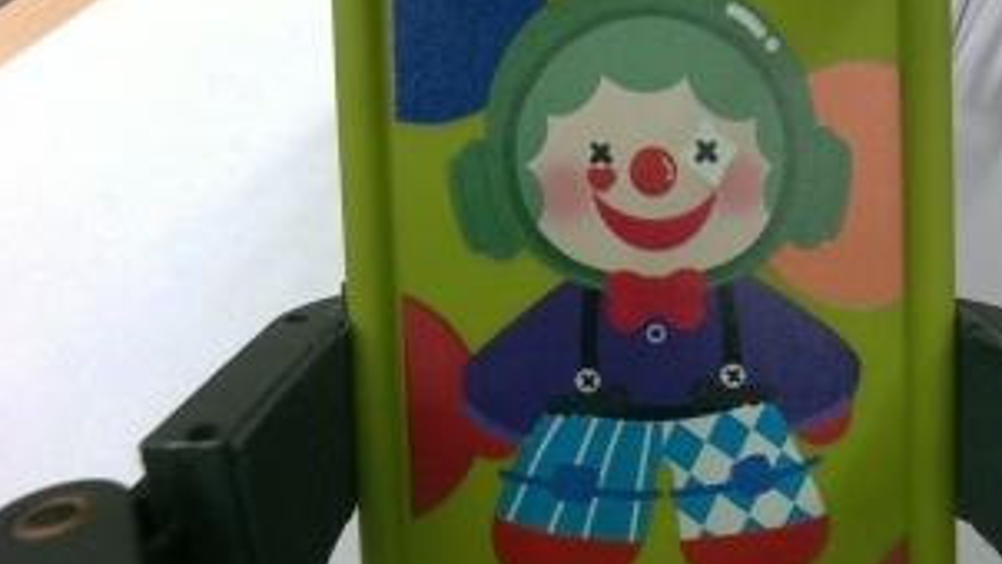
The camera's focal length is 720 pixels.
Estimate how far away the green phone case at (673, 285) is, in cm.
8.2
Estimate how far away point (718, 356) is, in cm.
8.1
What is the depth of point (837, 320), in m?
0.08
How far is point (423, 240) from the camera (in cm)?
8.0
